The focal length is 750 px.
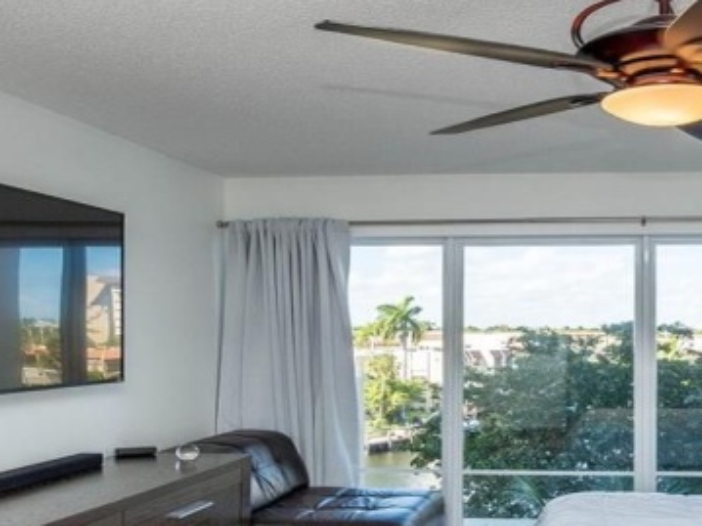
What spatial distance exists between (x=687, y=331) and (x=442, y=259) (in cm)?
163

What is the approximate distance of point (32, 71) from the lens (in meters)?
3.33

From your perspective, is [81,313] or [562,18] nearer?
[562,18]

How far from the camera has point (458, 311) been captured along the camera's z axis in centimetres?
479

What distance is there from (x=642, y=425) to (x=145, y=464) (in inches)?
107

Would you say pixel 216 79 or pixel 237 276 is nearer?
pixel 216 79

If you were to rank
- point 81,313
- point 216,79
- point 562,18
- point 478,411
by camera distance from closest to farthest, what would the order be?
point 562,18
point 216,79
point 81,313
point 478,411

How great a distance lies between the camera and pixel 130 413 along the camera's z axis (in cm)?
434

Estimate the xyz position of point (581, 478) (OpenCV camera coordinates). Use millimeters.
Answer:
(1442, 1362, 4464)

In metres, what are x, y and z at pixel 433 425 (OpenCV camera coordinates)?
(0.54, 1.05, 4.83)

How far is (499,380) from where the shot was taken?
4691mm

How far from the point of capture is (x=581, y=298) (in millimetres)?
4532

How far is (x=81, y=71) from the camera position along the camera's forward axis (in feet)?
10.7

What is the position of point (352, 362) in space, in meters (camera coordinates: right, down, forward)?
(0.05, 0.63, 4.84)

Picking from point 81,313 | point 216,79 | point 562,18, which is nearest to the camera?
point 562,18

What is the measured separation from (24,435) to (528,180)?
2.89 m

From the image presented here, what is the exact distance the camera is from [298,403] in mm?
4863

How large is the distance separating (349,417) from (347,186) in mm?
1456

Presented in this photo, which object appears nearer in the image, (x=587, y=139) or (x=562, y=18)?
(x=562, y=18)

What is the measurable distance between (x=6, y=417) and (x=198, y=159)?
5.88 ft

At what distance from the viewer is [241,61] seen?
2.99 meters

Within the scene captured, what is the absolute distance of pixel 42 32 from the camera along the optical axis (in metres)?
2.89

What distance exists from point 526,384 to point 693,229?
143cm
